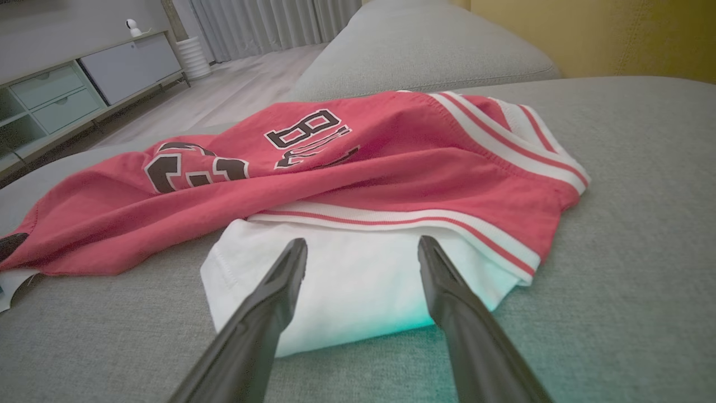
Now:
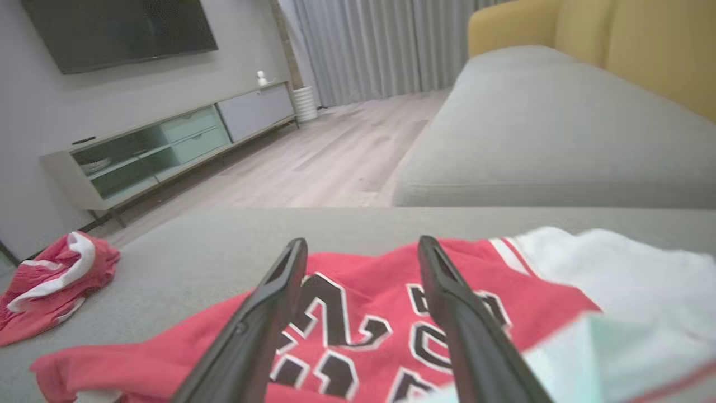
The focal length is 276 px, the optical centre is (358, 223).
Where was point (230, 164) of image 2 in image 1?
[111, 132]
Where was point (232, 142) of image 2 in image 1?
[109, 105]
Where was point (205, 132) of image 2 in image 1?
[71, 95]
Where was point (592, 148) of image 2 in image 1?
[430, 60]
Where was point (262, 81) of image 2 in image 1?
[134, 32]
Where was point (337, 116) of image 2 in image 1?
[233, 71]
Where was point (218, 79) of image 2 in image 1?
[77, 30]
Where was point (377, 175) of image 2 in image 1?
hidden
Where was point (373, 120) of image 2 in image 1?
[273, 72]
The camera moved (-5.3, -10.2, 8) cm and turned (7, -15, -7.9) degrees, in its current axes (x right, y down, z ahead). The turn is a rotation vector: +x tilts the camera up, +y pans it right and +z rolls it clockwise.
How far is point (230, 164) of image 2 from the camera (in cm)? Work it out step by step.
In image 1: (111, 132)
Lens distortion: too large to triangulate
Depth ≈ 232.9 cm
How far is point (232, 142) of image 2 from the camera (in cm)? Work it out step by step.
In image 1: (109, 105)
Lens distortion: too large to triangulate
Depth ≈ 226.6 cm
